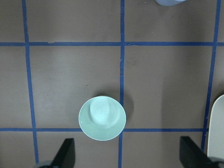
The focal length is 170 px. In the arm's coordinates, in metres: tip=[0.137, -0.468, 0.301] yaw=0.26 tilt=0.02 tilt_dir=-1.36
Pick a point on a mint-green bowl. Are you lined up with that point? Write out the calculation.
Mint-green bowl: pixel (102, 118)
Spot straight below the gripper: (118, 85)
Error right in the picture ≈ -0.046 m
Error up in the picture ≈ -0.092 m
Picture right, in the arm's axes = (cos(yaw), sin(yaw)) = (cos(0.26), sin(0.26)) = (0.966, 0.257)
Picture up, in the arm's axes = (-sin(yaw), cos(yaw)) = (-0.257, 0.966)
Move = error right * picture right + error up * picture up = -0.046 * (0.966, 0.257) + (-0.092) * (-0.257, 0.966) = (-0.021, -0.101) m
Goal = tip + move = (0.137, -0.468) + (-0.021, -0.101) = (0.116, -0.569) m
Distance to move = sqrt((-0.021)^2 + (-0.101)^2) = 0.103 m
Lined up (within 0.02 m)? 0.103 >= 0.02, so no
